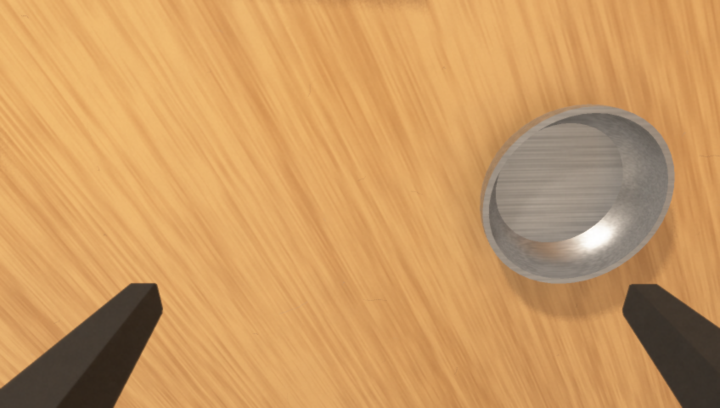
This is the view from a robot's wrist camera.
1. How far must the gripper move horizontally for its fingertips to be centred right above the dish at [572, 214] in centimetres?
8.1 cm
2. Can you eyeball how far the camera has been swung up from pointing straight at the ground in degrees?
24 deg
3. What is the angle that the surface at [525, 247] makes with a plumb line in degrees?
41 deg
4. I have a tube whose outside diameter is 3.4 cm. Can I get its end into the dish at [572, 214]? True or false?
true
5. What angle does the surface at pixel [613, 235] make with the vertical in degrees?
30 deg
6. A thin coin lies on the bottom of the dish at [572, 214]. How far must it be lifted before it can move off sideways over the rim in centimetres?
1.7 cm
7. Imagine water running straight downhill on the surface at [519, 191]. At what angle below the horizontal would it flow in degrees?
0 deg
